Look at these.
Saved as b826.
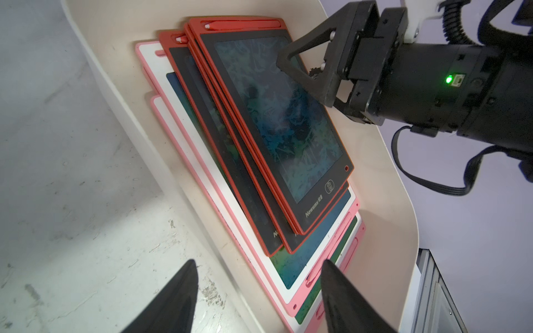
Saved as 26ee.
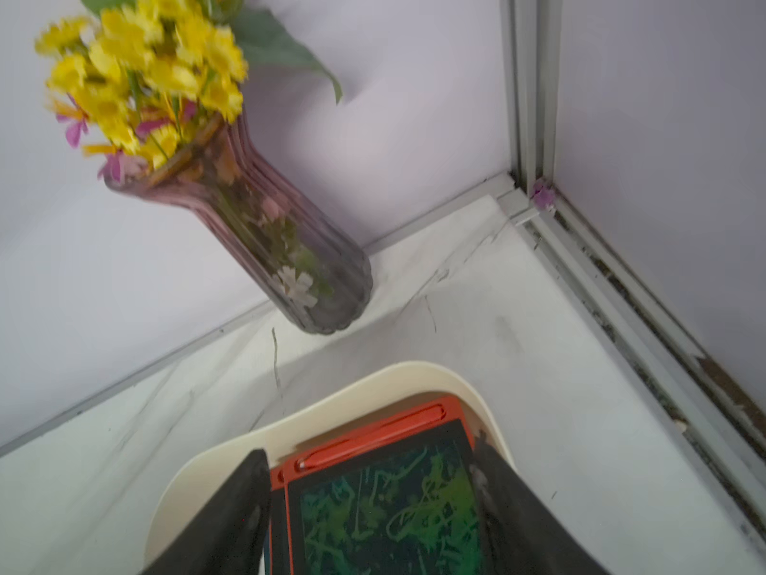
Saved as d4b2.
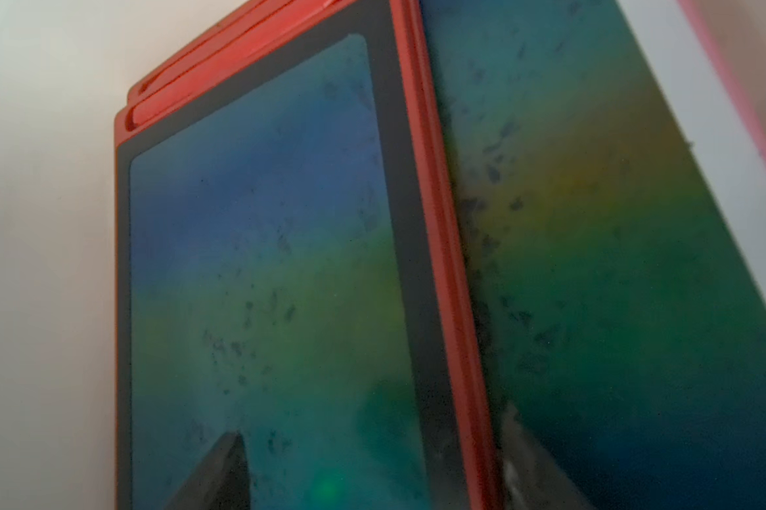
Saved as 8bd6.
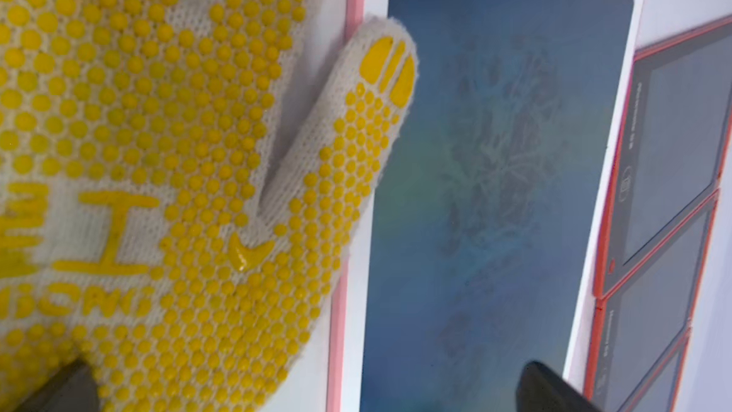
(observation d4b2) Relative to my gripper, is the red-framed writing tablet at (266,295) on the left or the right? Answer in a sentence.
Pretty sure it's left.
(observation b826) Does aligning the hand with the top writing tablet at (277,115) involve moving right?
yes
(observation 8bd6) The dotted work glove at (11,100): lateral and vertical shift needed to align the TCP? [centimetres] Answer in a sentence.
The move is 4.9 centimetres to the left and 6.3 centimetres up.
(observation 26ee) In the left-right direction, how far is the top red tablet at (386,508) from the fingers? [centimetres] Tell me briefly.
Best guess: 1.3 centimetres to the right.
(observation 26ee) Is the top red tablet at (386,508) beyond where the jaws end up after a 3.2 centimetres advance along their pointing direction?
yes
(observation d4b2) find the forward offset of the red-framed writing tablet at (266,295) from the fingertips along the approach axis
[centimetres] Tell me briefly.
Approx. 5.2 centimetres.
